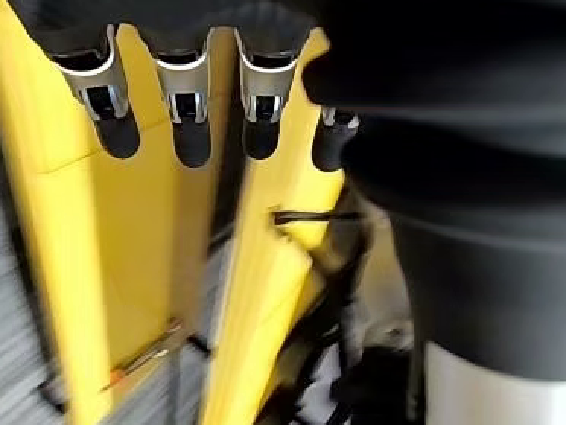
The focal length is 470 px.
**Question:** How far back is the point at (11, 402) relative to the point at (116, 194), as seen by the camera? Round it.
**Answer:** About 26 cm.

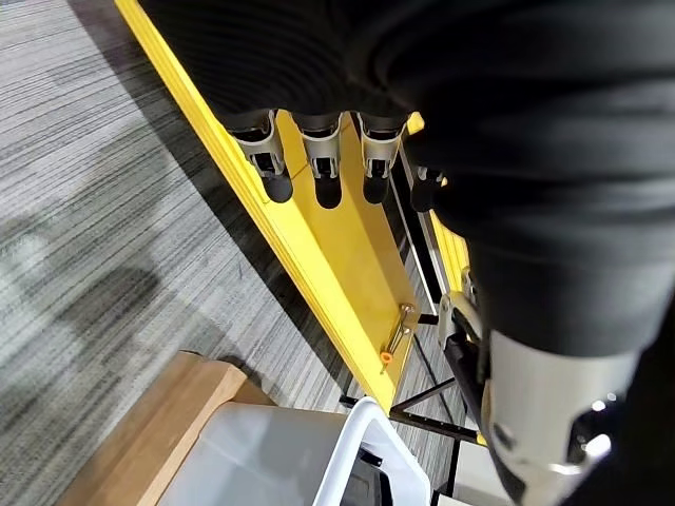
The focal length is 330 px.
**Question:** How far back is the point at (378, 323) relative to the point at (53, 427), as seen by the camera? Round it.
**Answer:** About 43 cm.

